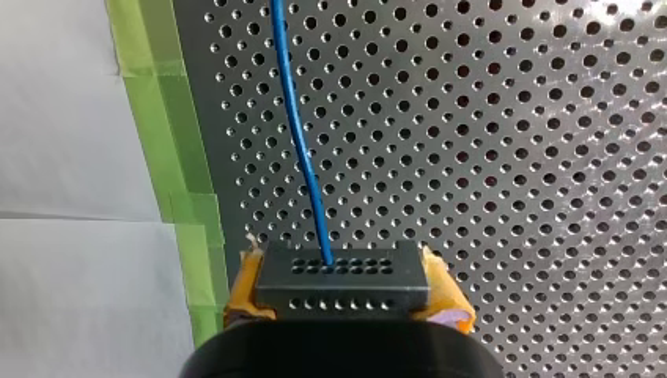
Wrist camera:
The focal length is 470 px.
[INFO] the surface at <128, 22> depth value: 0.336 meters.
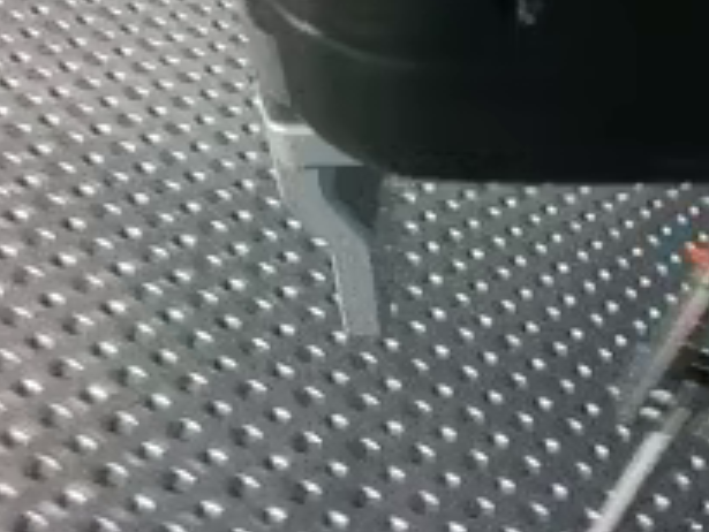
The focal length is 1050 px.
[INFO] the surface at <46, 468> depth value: 0.343 meters.
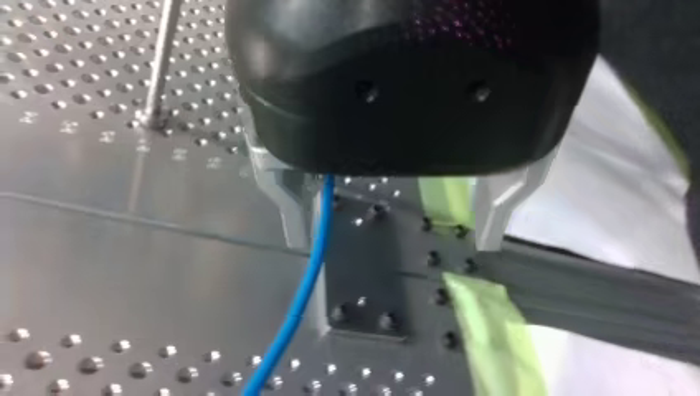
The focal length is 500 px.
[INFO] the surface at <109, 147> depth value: 0.286 meters.
